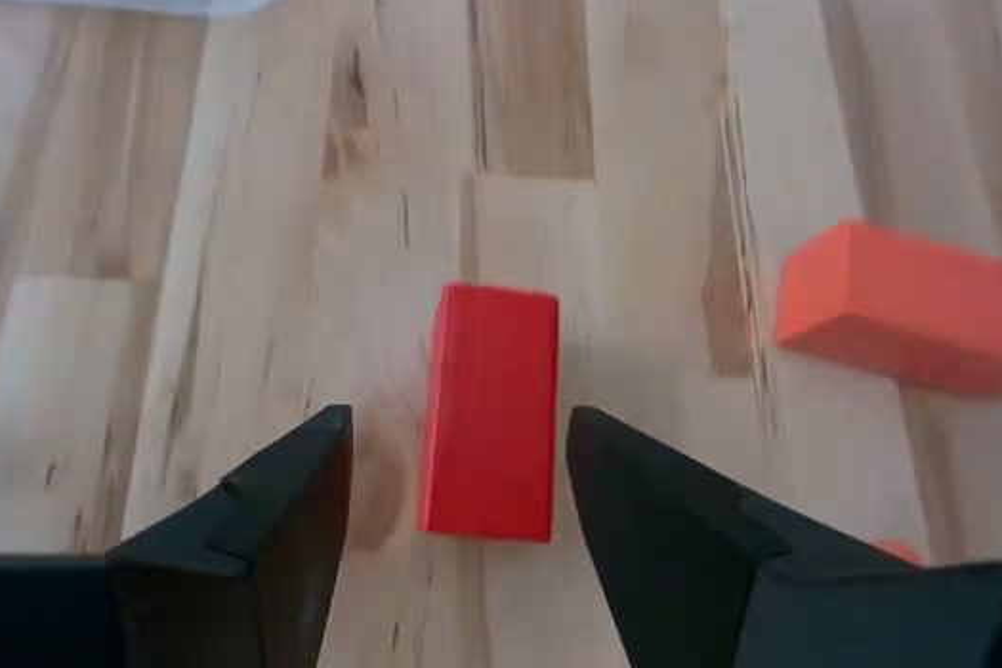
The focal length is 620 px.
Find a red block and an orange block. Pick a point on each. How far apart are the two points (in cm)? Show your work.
Red block: at (489, 436), depth ≈ 14.1 cm
Orange block: at (907, 334), depth ≈ 15.7 cm
Difference across the image ≈ 11.2 cm
Depth difference = 15.7 − 14.1 = 1.6 cm
Total distance = √(difference across the image² + depth difference²) = √(11.2² + 1.6²) = 11.3 cm
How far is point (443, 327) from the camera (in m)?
0.149
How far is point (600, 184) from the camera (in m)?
0.195
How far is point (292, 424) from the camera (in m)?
0.168
